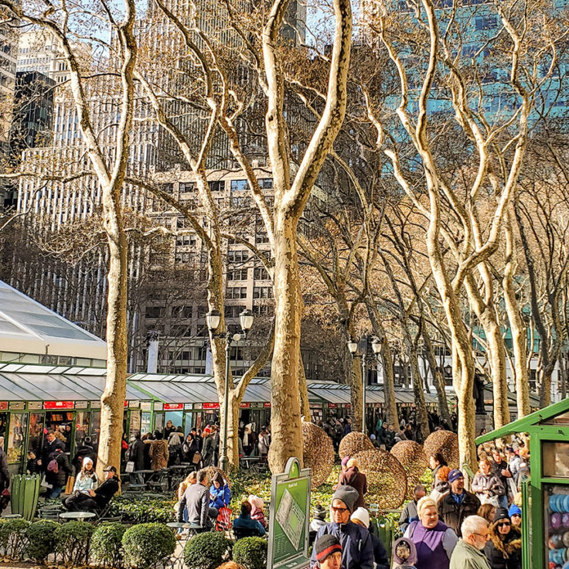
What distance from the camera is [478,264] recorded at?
16914mm

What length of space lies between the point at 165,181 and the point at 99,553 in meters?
30.0

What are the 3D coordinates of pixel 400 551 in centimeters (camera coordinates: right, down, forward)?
(79, 182, 510)

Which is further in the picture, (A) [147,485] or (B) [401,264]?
(B) [401,264]

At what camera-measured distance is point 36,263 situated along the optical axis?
153ft

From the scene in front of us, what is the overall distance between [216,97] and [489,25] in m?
9.46

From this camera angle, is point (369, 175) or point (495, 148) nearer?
point (495, 148)

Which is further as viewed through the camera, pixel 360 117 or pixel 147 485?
pixel 360 117

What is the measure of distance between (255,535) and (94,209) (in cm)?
4588

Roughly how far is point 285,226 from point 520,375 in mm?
12684

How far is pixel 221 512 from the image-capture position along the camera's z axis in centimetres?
1113

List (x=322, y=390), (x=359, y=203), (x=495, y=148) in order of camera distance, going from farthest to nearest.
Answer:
(x=322, y=390), (x=359, y=203), (x=495, y=148)

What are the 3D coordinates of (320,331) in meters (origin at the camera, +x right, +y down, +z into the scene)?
(2.60, 3.37, 54.56)

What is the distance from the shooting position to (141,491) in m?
17.8

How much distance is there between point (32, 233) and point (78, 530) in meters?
37.1

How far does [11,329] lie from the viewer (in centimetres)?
2008

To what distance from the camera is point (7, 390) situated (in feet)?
57.0

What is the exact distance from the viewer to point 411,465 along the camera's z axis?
62.3 ft

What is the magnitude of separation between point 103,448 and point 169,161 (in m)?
14.2

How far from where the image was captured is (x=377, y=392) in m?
46.1

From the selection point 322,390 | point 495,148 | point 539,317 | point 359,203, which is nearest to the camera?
point 495,148

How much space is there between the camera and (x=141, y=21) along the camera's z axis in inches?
775

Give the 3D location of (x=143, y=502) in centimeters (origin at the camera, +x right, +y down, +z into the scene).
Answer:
(-275, 425, 1485)
